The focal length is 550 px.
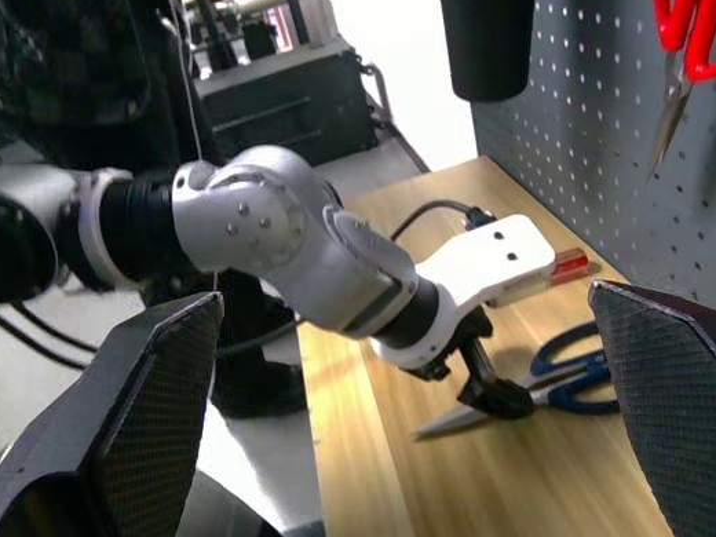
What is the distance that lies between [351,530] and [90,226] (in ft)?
0.775

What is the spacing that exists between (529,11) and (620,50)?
0.236 feet

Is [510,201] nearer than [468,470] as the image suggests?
No

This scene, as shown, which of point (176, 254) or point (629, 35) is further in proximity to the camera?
point (629, 35)

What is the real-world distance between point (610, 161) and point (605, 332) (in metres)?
0.372

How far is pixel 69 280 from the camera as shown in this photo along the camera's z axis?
0.296 metres

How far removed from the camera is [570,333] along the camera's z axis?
0.417 meters

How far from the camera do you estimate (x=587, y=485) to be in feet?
1.050

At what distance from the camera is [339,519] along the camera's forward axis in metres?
0.347

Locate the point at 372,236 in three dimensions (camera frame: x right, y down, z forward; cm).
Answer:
(0.8, -1.7, 29.3)

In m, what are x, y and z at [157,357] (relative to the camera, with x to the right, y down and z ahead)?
(-0.027, 0.012, 0.073)

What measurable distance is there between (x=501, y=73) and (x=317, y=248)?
240 mm

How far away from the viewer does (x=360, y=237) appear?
0.933 feet

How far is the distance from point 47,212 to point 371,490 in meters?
0.254

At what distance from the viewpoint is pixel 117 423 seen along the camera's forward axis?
6.2cm

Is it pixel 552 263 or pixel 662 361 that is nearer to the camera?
pixel 662 361

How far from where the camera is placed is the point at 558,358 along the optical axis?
1.340ft

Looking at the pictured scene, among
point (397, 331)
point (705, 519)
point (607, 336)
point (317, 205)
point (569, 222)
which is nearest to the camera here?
point (705, 519)

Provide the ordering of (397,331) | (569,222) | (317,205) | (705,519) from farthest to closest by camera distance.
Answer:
(569,222)
(397,331)
(317,205)
(705,519)

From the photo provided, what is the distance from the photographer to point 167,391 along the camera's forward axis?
0.075m

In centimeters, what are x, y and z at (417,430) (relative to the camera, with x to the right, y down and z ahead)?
(4.2, 11.3, 38.0)

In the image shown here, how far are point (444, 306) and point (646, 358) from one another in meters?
0.248

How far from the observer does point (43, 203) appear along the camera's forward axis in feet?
0.870
